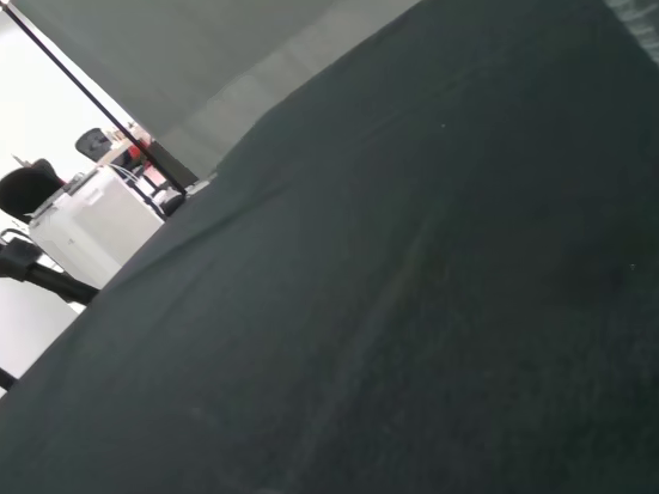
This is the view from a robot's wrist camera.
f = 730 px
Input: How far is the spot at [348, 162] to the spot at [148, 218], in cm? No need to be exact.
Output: It's about 227 centimetres.
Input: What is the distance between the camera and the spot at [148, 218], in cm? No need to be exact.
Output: Roughly 260 centimetres from the viewpoint.
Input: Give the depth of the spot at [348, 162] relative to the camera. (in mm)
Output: About 434 millimetres.
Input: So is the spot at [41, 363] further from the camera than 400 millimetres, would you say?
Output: yes
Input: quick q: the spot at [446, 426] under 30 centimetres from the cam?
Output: yes
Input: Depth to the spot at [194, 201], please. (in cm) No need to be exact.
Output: Roughly 74 centimetres from the viewpoint.
